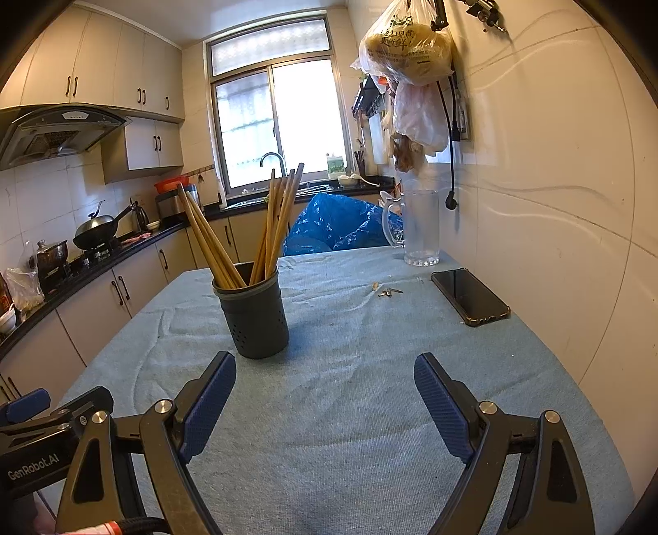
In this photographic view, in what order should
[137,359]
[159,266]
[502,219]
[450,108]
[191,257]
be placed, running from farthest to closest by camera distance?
[191,257], [159,266], [450,108], [502,219], [137,359]

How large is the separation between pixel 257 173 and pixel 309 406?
2207 millimetres

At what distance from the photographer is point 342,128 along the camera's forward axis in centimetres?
181.1

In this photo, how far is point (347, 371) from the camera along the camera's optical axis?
0.872 feet

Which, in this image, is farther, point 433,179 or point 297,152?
point 297,152

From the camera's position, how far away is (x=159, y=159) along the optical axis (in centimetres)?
149.6

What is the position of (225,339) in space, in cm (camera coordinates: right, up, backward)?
(-14.5, -8.0, -34.5)

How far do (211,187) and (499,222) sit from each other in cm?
215.7

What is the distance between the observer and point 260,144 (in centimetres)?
193.7

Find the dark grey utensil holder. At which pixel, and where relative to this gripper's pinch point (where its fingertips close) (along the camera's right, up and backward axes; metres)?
(253,317), offset (-0.082, 0.000, -0.146)

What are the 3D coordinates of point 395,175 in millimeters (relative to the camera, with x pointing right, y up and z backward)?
(418, 641, -1349)

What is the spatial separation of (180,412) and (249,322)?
21.5 centimetres

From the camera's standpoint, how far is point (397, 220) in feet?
2.652

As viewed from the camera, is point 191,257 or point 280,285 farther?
point 191,257

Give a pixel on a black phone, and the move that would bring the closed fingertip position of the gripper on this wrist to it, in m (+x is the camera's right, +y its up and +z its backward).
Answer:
(469,296), offset (0.225, 0.018, -0.221)

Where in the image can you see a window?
(275, 123)

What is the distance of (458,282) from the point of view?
395 mm

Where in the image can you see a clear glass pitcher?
[419, 228]

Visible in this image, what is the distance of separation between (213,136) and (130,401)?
226.1 cm

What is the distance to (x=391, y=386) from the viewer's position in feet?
0.777

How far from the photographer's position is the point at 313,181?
1.954 metres
